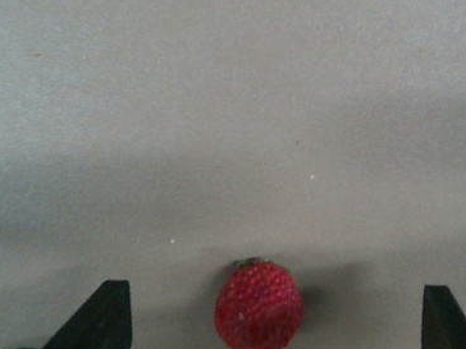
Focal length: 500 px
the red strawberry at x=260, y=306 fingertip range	0.8 centimetres
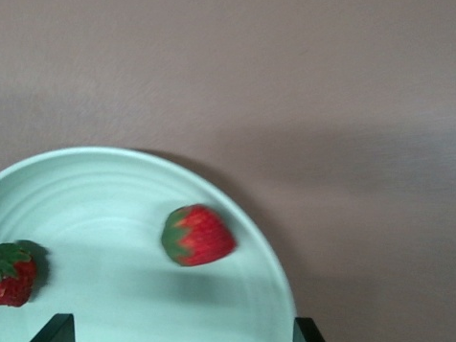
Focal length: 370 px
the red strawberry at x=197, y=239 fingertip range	4.5 centimetres
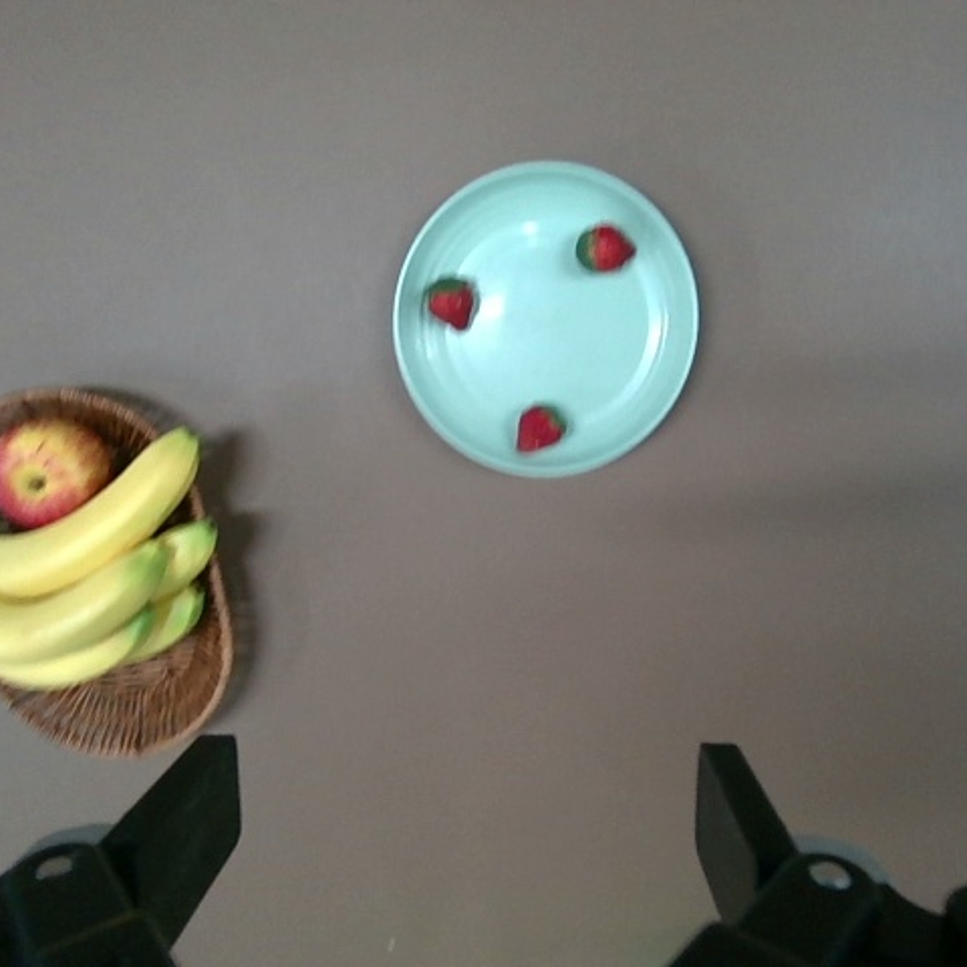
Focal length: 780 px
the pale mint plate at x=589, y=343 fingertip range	40.1 centimetres
